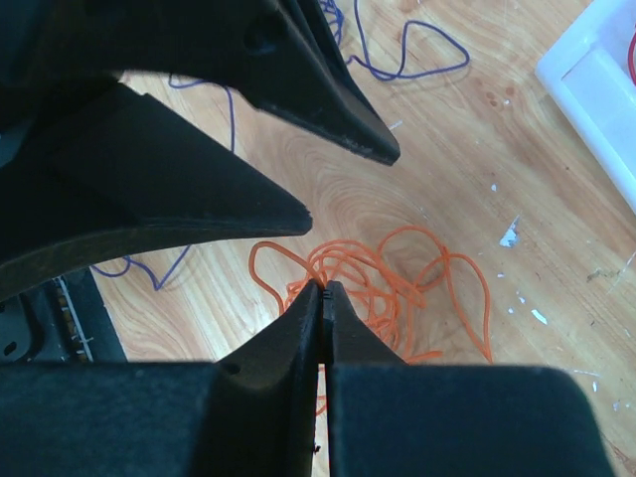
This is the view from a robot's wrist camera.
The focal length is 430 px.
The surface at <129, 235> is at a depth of 103 mm.
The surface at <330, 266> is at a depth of 244 mm.
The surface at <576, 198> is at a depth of 210 mm.
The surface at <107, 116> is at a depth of 116 mm.
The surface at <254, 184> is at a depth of 145 mm.
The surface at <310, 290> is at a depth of 130 mm.
